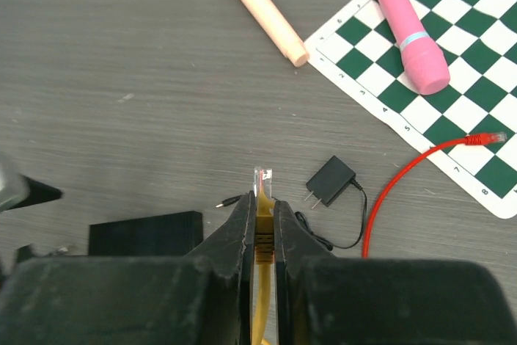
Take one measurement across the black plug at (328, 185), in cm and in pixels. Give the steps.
Actual size ≈ 3.6 cm
Edge pixels: (316, 173), (338, 195)
Size in the image = √((338 - 316)² + (195 - 173)²) = 31 px
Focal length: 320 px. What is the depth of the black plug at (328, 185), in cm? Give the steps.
Depth = focal length · actual size / size in the image = 320 · 3.6 / 31 = 37.2 cm
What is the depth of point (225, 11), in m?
0.485
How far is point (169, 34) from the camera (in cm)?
49.0
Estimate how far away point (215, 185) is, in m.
0.409
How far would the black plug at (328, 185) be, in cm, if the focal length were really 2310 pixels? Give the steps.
Depth = focal length · actual size / size in the image = 2310 · 3.6 / 31 = 268.3 cm
